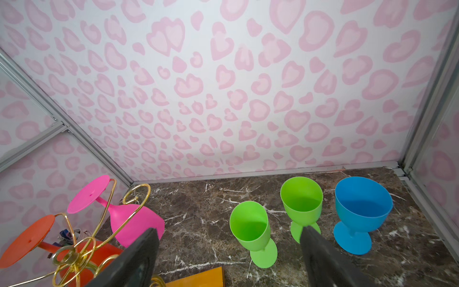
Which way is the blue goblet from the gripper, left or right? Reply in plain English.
With the gripper as reference, the blue goblet sits to the right.

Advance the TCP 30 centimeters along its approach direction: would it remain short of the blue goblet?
no

